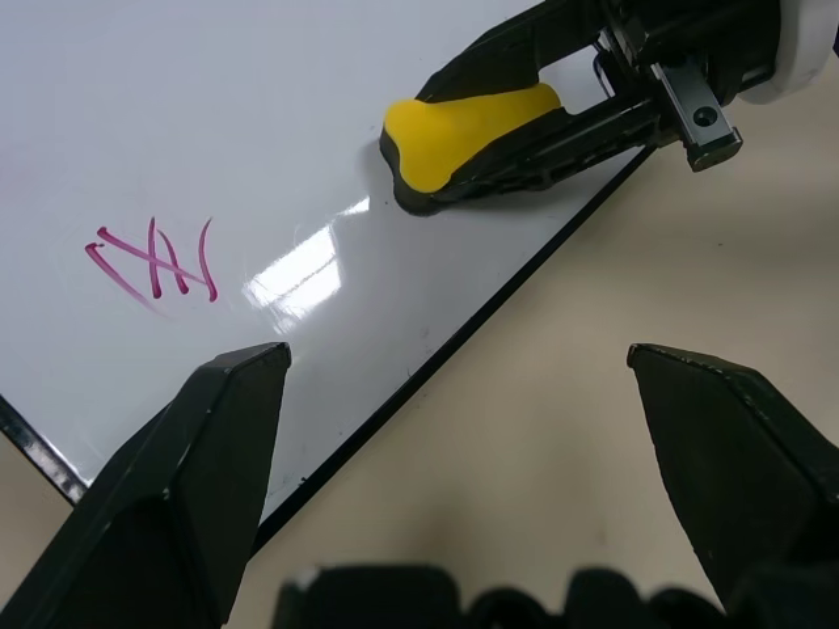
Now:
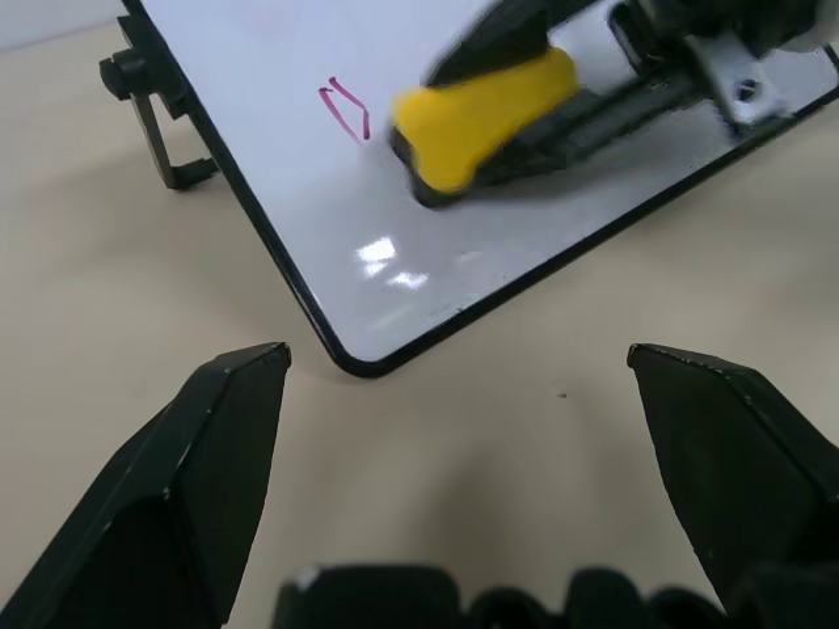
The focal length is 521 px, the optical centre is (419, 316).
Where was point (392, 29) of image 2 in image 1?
[173, 153]
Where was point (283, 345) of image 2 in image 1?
on the gripper
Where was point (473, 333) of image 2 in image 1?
[325, 500]
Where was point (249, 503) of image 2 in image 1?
on the gripper
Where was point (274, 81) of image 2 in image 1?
[22, 247]
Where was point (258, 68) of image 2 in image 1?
out of view
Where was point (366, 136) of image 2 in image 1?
[157, 293]
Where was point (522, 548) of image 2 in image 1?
out of view
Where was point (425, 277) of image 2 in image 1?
hidden
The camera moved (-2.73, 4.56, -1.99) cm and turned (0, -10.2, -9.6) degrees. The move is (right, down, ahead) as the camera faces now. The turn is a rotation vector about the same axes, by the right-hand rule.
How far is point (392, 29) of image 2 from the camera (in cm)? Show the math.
Match in image 1: (173, 153)
Lens distortion: small
Corrected for the turn = (173, 153) rotated by (0, 10.2, 9.6) degrees = (306, 134)
Shift in y = 134 − 29 = 105 px
Pixels from centre = 134 − 316 = -182 px
Depth = (focal length × move down − pixels from centre × move ahead) ÷ shift = (521 × 4.56 − (-182) × (-1.99)) ÷ 105 = (2375.76 − 362.18) ÷ 105 = 2013.58 ÷ 105 = 19.2 cm
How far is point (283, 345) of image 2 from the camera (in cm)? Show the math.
Match in image 1: it moves with the camera, so can't triangulate
Depth by eye ≈ 10.6 cm
